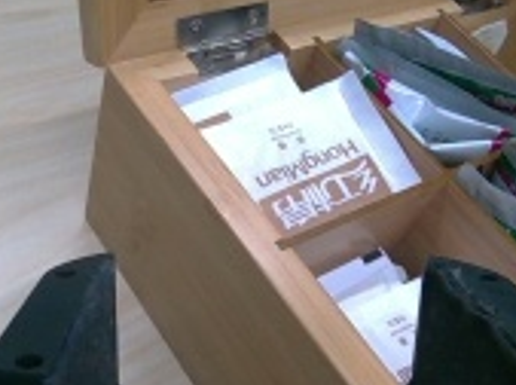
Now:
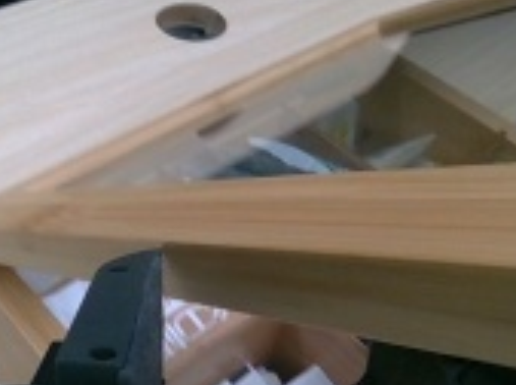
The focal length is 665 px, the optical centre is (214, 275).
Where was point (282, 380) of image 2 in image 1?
[407, 274]
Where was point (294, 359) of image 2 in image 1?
[426, 255]
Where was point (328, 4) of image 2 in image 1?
out of view
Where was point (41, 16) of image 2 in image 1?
out of view
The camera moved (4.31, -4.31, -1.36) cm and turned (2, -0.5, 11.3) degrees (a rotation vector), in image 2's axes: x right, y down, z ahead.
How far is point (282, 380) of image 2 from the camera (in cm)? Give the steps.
Same point in image 1: (407, 274)
Lens distortion: small
Corrected for the turn = (407, 274) rotated by (-2, 0.5, -11.3) degrees = (412, 259)
Disparity in x = 412 - 282 = 130 px
Pixels from centre = 412 - 214 = 198 px
Depth = (focal length × move right - pixels from centre × move ahead) / disparity = (665 × 4.31 - 198 × (-1.36)) / 130 = (2866.15 - (-269.28)) / 130 = 3135.43 / 130 = 24.1 cm
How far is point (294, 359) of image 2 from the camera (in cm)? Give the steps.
Same point in image 1: (426, 255)
Lens distortion: small
Corrected for the turn = (426, 255) rotated by (-2, 0.5, -11.3) degrees = (426, 236)
Disparity in x = 426 - 294 = 132 px
Pixels from centre = 426 - 214 = 212 px
Depth = (focal length × move right - pixels from centre × move ahead) / disparity = (665 × 4.31 - 212 × (-1.36)) / 132 = (2866.15 - (-288.32)) / 132 = 3154.47 / 132 = 23.9 cm
